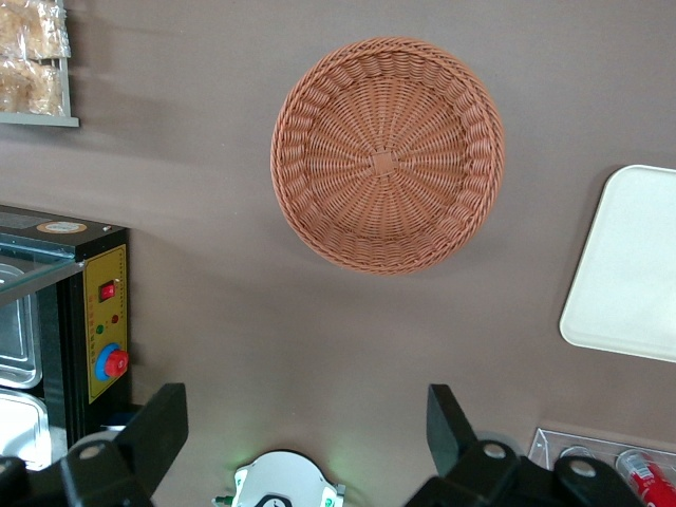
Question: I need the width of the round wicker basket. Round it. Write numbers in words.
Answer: twenty-nine centimetres

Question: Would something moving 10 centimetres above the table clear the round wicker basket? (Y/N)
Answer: Y

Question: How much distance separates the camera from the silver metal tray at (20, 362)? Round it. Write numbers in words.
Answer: sixty-one centimetres

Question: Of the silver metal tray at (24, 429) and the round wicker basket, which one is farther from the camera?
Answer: the silver metal tray

